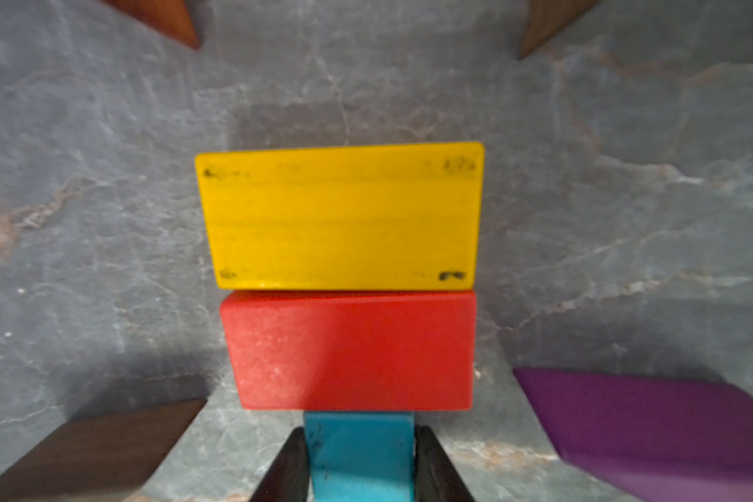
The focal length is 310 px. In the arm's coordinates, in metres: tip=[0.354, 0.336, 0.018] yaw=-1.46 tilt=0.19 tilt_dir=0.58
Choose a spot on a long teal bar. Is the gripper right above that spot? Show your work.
Long teal bar: pixel (360, 476)
Spot straight below the gripper: (358, 449)
Error right in the image: about 0.001 m
Error up in the image: about 0.000 m
Image right, in the arm's axes = (cos(yaw), sin(yaw)) = (cos(-1.46), sin(-1.46)) = (0.111, -0.994)
Image up, in the arm's axes = (-sin(yaw), cos(yaw)) = (0.994, 0.111)
Move = error right * image right + error up * image up = 0.001 * (0.111, -0.994) + 0.000 * (0.994, 0.111) = (0.000, -0.001) m
Goal = tip + move = (0.354, 0.336) + (0.000, -0.001) = (0.354, 0.335) m
Distance to move = sqrt(0.000^2 + (-0.001)^2) = 0.001 m
Lined up (within 0.02 m)? 0.001 < 0.02, so yes
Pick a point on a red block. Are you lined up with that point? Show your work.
Red block: pixel (349, 352)
Spot straight below the gripper: (358, 449)
Error right in the image: about -0.002 m
Error up in the image: about 0.037 m
Image right, in the arm's axes = (cos(yaw), sin(yaw)) = (cos(-1.46), sin(-1.46)) = (0.111, -0.994)
Image up, in the arm's axes = (-sin(yaw), cos(yaw)) = (0.994, 0.111)
Move = error right * image right + error up * image up = -0.002 * (0.111, -0.994) + 0.037 * (0.994, 0.111) = (0.037, 0.006) m
Goal = tip + move = (0.354, 0.336) + (0.037, 0.006) = (0.391, 0.342) m
Distance to move = sqrt(0.037^2 + 0.006^2) = 0.037 m
Lined up (within 0.02 m)? 0.037 >= 0.02, so no
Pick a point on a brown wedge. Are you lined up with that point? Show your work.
Brown wedge: pixel (79, 462)
Spot straight below the gripper: (358, 449)
Error right in the image: about -0.081 m
Error up in the image: about 0.000 m
Image right, in the arm's axes = (cos(yaw), sin(yaw)) = (cos(-1.46), sin(-1.46)) = (0.111, -0.994)
Image up, in the arm's axes = (-sin(yaw), cos(yaw)) = (0.994, 0.111)
Move = error right * image right + error up * image up = -0.081 * (0.111, -0.994) + 0.000 * (0.994, 0.111) = (-0.009, 0.081) m
Goal = tip + move = (0.354, 0.336) + (-0.009, 0.081) = (0.345, 0.417) m
Distance to move = sqrt((-0.009)^2 + 0.081^2) = 0.081 m
Lined up (within 0.02 m)? 0.081 >= 0.02, so no
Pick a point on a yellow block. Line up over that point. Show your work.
Yellow block: pixel (339, 216)
Spot straight below the gripper: (358, 449)
Error right in the image: about -0.005 m
Error up in the image: about 0.067 m
Image right, in the arm's axes = (cos(yaw), sin(yaw)) = (cos(-1.46), sin(-1.46)) = (0.111, -0.994)
Image up, in the arm's axes = (-sin(yaw), cos(yaw)) = (0.994, 0.111)
Move = error right * image right + error up * image up = -0.005 * (0.111, -0.994) + 0.067 * (0.994, 0.111) = (0.066, 0.012) m
Goal = tip + move = (0.354, 0.336) + (0.066, 0.012) = (0.420, 0.348) m
Distance to move = sqrt(0.066^2 + 0.012^2) = 0.067 m
Lined up before the move (within 0.02 m)? 0.067 >= 0.02, so no
